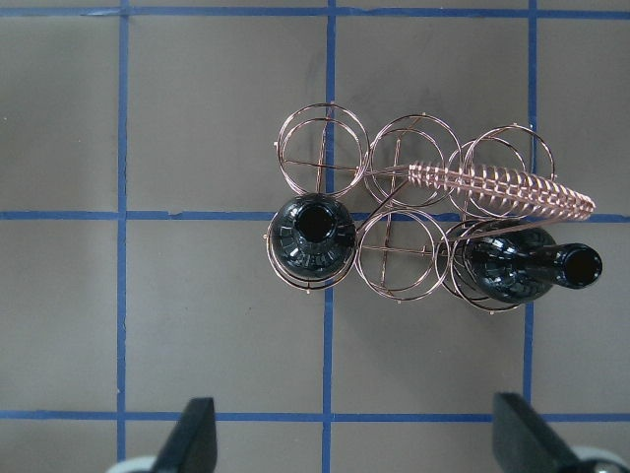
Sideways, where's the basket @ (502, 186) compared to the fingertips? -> right 7.6 cm
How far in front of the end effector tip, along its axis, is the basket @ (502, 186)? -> 6.3 cm
